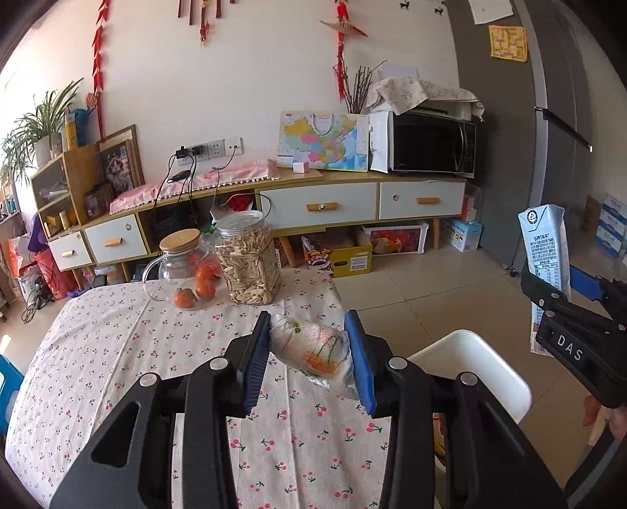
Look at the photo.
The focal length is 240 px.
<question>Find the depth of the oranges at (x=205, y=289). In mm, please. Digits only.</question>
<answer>431</answer>
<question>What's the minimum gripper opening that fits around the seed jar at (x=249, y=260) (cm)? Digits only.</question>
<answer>9.8</answer>
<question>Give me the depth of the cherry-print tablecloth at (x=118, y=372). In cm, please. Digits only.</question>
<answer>27.4</answer>
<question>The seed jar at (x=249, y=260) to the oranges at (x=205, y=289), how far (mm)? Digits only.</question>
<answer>121</answer>
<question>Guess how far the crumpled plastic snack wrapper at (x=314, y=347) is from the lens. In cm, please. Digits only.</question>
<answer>10.0</answer>
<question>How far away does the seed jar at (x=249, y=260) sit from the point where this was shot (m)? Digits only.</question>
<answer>0.391</answer>
